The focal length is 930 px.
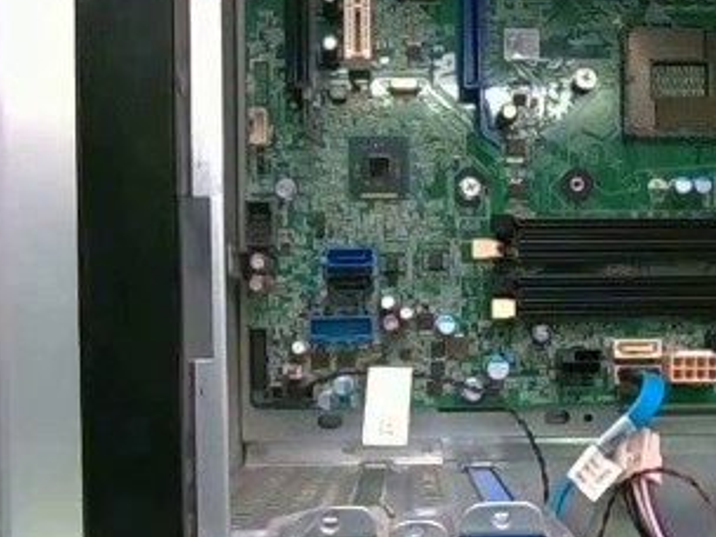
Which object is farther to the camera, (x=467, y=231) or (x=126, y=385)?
(x=467, y=231)

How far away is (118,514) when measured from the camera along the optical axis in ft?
0.589

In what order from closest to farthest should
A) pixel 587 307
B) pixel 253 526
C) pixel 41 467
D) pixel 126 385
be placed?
pixel 126 385, pixel 253 526, pixel 587 307, pixel 41 467

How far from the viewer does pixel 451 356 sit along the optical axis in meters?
0.332

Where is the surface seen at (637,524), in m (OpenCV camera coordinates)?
(0.099, 0.090, 0.315)

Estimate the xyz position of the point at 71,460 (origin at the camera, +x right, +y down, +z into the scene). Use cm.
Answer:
(-10.7, 7.3, 35.8)

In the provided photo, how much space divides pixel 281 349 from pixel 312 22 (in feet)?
0.382

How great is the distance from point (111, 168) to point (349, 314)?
0.161 meters

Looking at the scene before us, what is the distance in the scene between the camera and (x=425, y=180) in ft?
1.111

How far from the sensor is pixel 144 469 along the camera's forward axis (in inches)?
7.09

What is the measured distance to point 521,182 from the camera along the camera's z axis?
1.105 ft

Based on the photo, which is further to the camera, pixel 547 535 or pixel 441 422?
pixel 441 422

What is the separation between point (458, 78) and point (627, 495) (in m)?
0.162

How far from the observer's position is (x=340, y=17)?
0.340 m

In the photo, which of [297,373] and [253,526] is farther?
[297,373]

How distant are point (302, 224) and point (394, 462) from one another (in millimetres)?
91

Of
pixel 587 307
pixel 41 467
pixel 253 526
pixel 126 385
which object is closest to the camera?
pixel 126 385

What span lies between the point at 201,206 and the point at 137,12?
3.8 centimetres

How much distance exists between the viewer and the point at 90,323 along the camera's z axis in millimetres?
182

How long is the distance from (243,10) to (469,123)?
3.55 inches

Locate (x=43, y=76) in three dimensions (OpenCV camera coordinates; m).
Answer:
(-0.117, -0.071, 0.369)

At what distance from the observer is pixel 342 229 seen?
0.338m

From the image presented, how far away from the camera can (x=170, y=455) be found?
18.1cm
